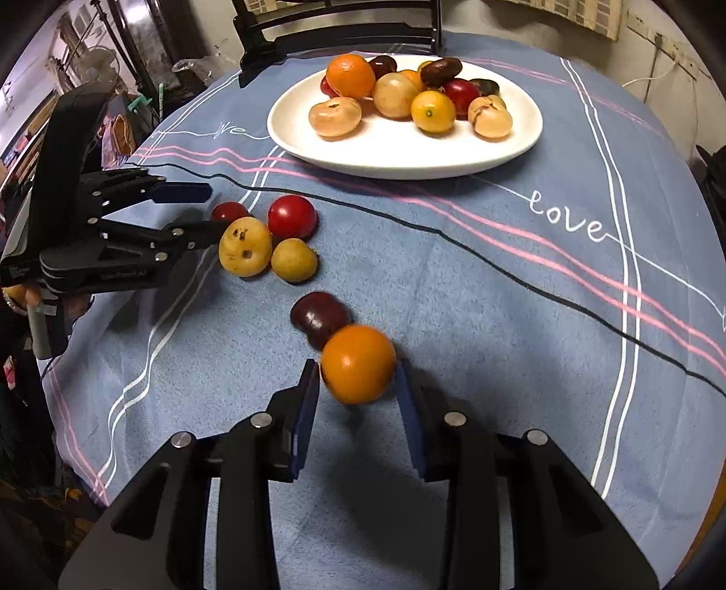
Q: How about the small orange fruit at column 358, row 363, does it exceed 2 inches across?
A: nope
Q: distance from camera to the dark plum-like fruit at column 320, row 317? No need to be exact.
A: 5 inches
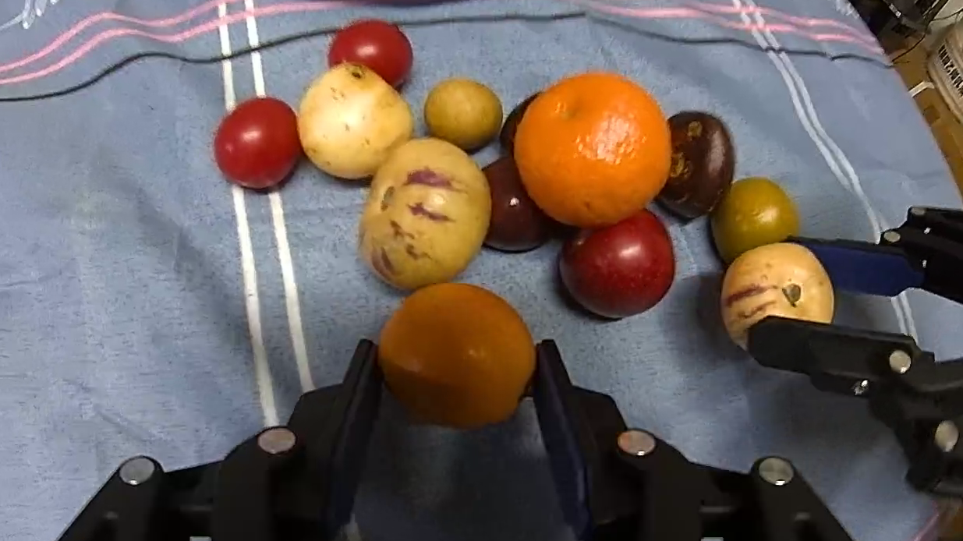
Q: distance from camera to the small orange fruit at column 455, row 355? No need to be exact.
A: 4 inches
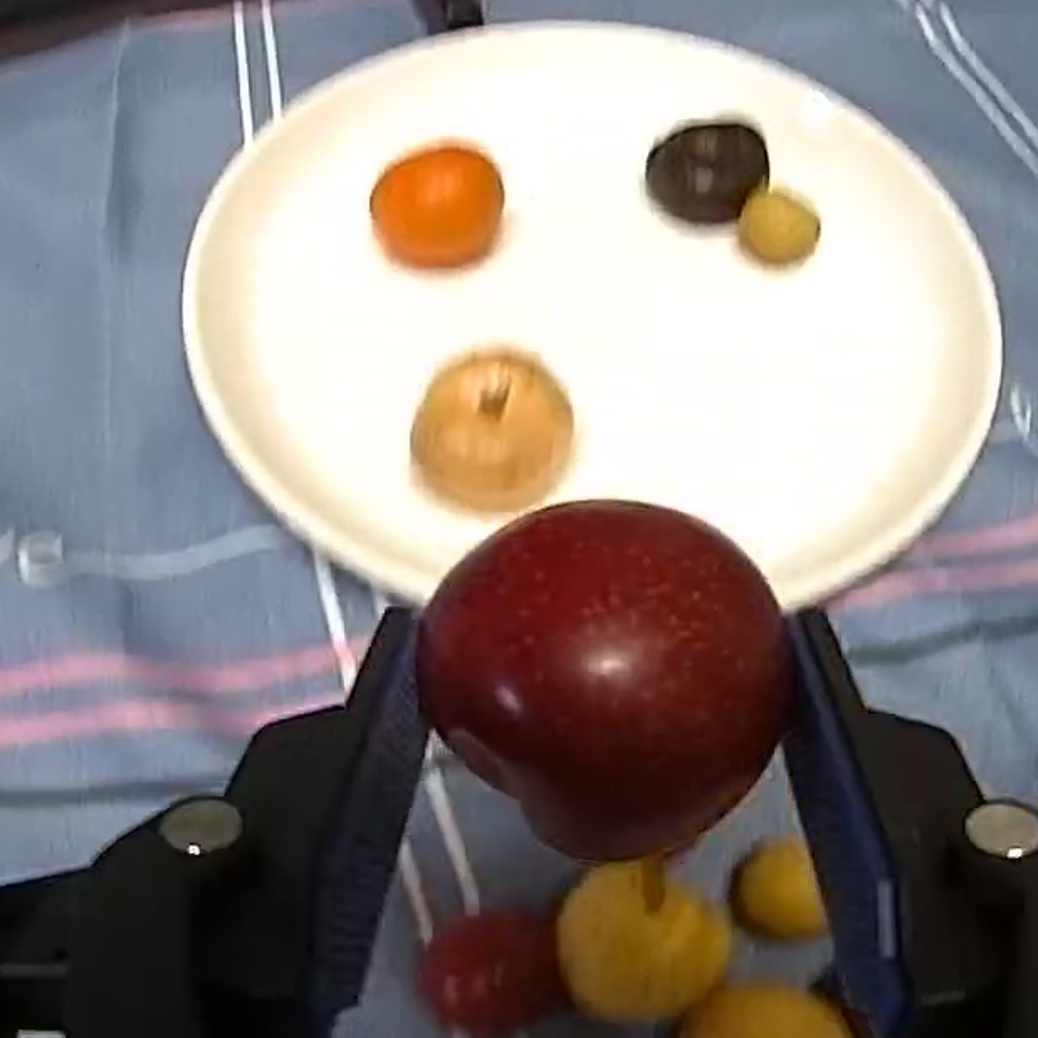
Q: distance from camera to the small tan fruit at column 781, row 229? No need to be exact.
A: 13 inches
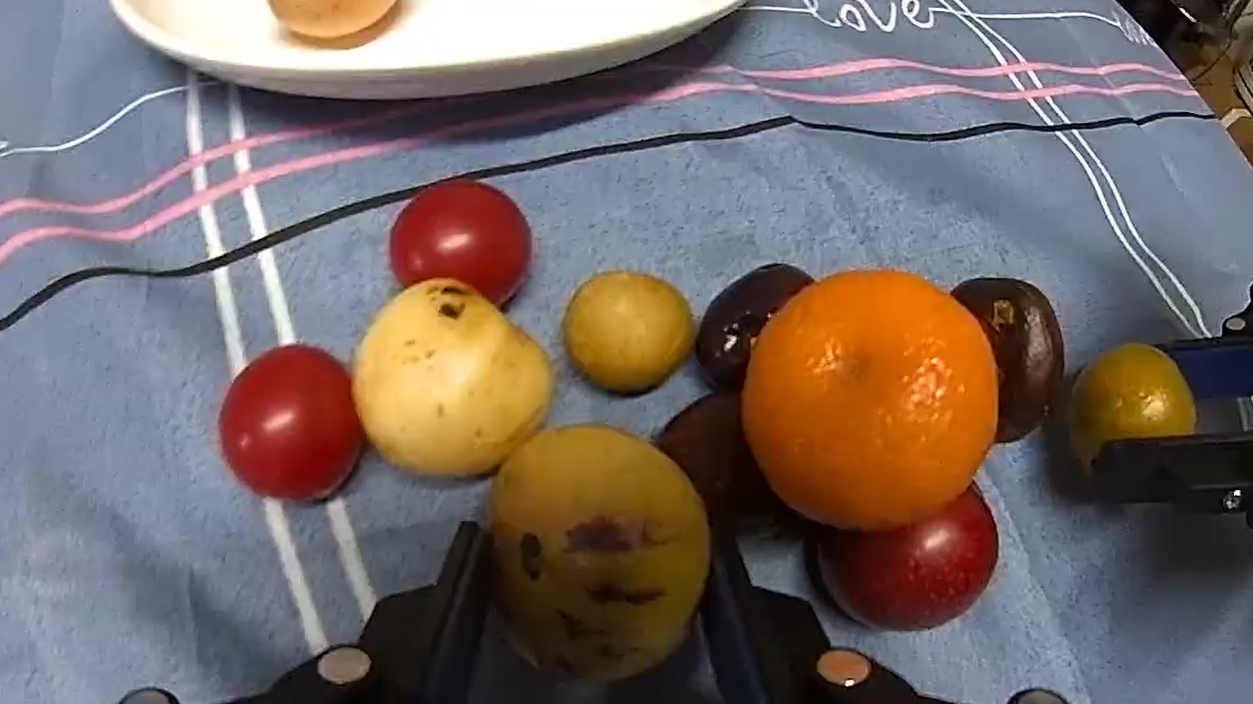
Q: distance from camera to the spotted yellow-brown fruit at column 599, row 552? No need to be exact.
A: 4 inches
